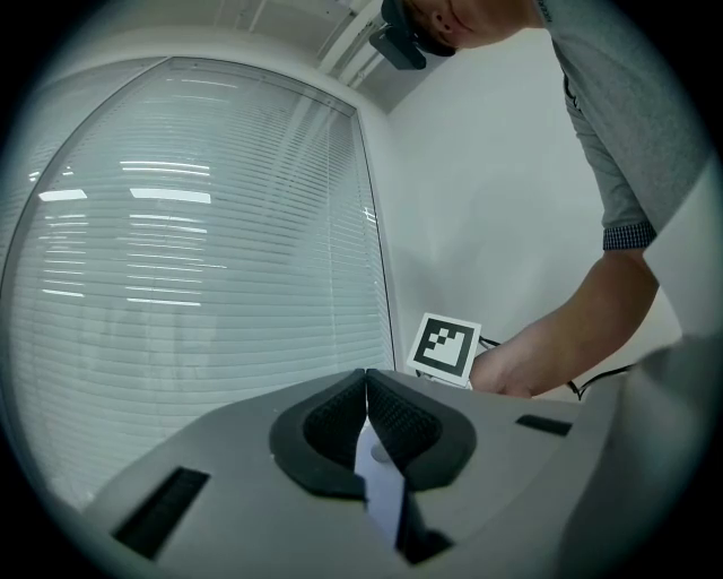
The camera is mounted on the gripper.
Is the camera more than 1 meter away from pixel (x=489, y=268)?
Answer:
no
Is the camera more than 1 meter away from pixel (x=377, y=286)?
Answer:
no
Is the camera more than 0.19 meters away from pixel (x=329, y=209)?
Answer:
yes
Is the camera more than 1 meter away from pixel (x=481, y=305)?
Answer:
no
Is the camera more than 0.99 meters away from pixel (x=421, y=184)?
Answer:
no
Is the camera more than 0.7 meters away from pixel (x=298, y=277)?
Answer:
no
